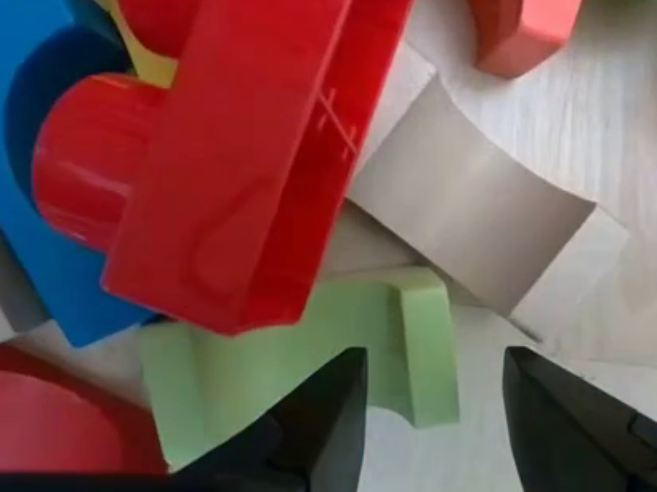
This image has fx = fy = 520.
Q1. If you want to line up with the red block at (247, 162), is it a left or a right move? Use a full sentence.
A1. Relative to the gripper, the red block at (247, 162) is on the left.

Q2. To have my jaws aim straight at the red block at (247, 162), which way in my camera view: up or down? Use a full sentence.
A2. In the camera picture, the jaws need to travel toward the red block at (247, 162) by going up.

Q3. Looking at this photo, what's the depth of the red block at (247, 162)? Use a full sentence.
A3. The red block at (247, 162) sits 6.3 centimeters from the camera.

